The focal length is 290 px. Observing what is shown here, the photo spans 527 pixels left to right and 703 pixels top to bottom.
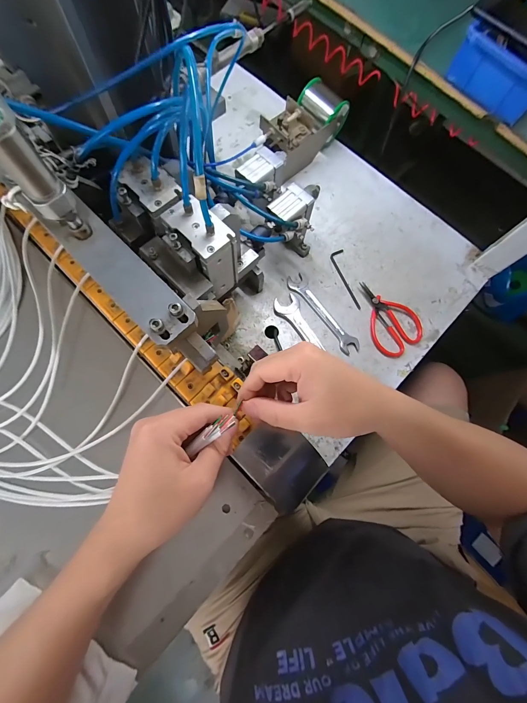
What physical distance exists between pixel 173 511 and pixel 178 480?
20 millimetres

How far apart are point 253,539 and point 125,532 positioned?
0.447ft

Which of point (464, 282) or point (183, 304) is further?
point (464, 282)

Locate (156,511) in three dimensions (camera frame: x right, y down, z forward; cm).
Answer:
(-7.0, 10.4, 19.1)

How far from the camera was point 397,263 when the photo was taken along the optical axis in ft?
1.713

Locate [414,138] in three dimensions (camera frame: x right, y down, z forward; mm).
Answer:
(706, -993, 1360)

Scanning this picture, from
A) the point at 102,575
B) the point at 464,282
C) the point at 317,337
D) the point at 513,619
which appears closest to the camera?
the point at 102,575

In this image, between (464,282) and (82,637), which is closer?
(82,637)

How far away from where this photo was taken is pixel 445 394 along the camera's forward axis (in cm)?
54.4

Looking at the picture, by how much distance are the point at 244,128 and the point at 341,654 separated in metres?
0.810

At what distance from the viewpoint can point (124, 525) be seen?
0.184 m

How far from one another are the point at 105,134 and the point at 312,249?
0.343 metres

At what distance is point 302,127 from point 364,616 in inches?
26.44

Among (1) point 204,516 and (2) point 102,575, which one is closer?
(2) point 102,575

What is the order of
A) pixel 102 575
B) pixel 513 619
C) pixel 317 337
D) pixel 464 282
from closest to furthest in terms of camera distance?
pixel 102 575 → pixel 513 619 → pixel 317 337 → pixel 464 282

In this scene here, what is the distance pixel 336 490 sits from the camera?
1.658 ft

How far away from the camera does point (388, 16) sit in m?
0.510

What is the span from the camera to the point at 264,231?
404 mm

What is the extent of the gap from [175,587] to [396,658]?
0.190m

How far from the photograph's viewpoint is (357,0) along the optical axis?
520 mm

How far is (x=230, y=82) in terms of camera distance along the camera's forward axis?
61.7 cm

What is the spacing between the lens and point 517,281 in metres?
0.785

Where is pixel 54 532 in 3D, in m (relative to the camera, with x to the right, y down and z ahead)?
(-0.190, 0.165, 0.265)
